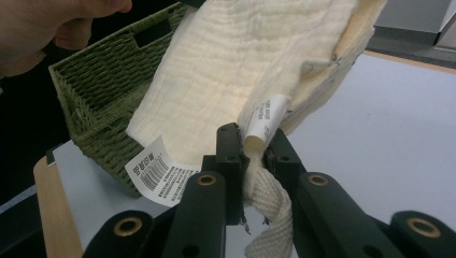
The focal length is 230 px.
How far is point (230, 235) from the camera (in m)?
0.244
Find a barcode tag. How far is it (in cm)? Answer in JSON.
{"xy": [158, 174], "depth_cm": 13.8}
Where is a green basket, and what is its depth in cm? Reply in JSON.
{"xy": [101, 77], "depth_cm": 44.1}
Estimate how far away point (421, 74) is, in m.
0.333
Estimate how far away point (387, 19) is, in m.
1.399
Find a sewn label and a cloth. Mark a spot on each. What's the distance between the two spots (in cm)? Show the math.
Sewn label: pixel (268, 113), depth ≈ 9.5 cm
Cloth: pixel (255, 51), depth ≈ 14.9 cm
Gap in the image plane ≈ 4.4 cm
Depth gap = 14.9 − 9.5 = 5.4 cm
Straight-line distance = √(gap in the image plane² + depth gap²) = √(4.4² + 5.4²) = 7.0 cm
